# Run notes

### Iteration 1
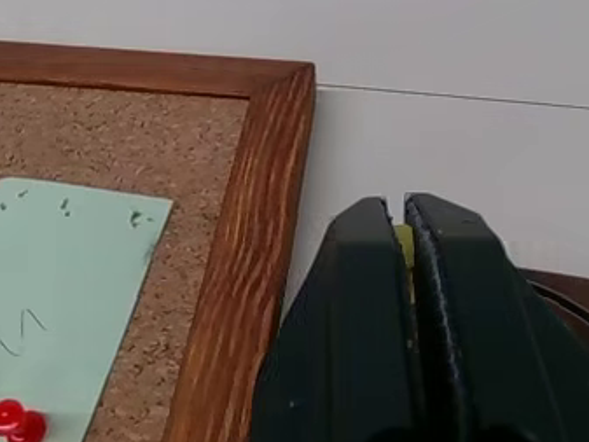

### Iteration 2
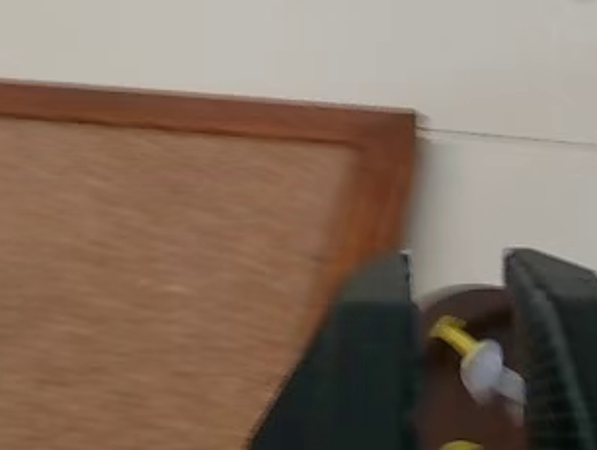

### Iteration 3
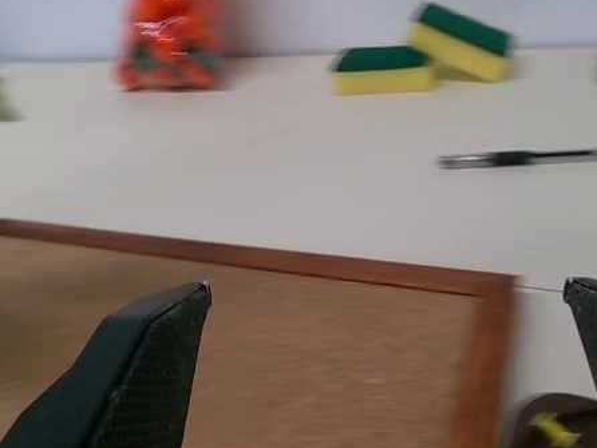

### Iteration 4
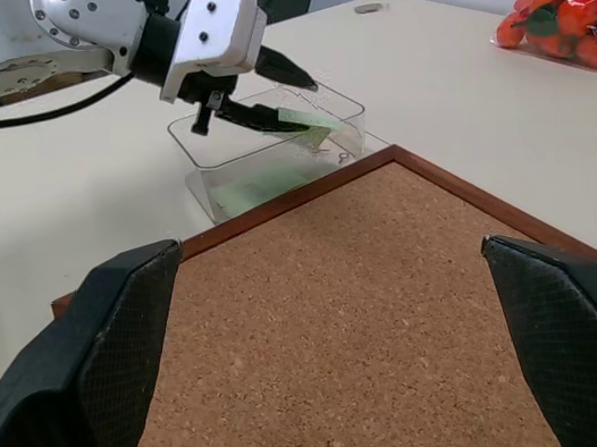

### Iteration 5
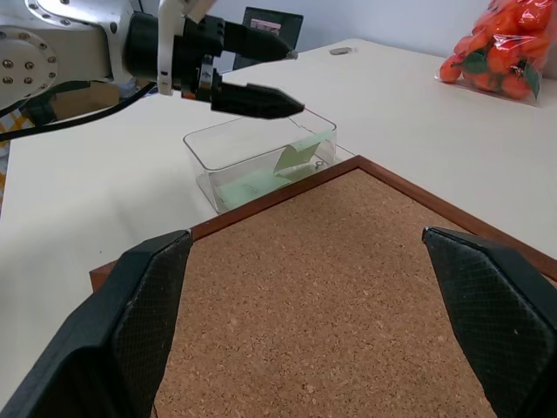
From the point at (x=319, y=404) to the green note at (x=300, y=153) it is 9.5 inches.
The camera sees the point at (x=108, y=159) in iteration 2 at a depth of 9.8 inches.
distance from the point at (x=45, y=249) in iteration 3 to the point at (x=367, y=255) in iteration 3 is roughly 8.9 inches
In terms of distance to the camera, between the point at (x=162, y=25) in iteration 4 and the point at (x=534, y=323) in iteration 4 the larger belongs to the point at (x=162, y=25) in iteration 4.
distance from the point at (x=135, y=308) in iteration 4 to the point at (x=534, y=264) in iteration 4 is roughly 2.8 inches
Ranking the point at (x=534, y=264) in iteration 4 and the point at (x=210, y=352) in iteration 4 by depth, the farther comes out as the point at (x=210, y=352) in iteration 4.
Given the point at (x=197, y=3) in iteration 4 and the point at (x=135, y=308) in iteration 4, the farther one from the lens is the point at (x=197, y=3) in iteration 4.
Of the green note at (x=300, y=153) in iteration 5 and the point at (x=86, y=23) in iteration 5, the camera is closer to the point at (x=86, y=23) in iteration 5.
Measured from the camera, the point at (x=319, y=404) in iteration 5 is 7.2 inches away.
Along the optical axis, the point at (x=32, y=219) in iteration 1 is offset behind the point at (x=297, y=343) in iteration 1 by 4.4 inches.
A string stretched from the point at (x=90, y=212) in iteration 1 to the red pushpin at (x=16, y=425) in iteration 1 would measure 2.3 inches.
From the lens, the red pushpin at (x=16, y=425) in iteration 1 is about 5.6 inches away.
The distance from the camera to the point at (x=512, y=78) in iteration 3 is 19.9 inches.
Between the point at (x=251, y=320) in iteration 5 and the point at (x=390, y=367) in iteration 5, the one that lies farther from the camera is the point at (x=251, y=320) in iteration 5.
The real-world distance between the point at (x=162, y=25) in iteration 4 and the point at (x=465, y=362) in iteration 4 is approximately 11.1 inches.
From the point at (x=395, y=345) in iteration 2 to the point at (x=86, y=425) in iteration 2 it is 5.0 inches.
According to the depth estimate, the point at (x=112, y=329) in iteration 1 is 6.3 inches from the camera.
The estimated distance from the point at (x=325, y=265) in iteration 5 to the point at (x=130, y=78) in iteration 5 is 8.6 inches.
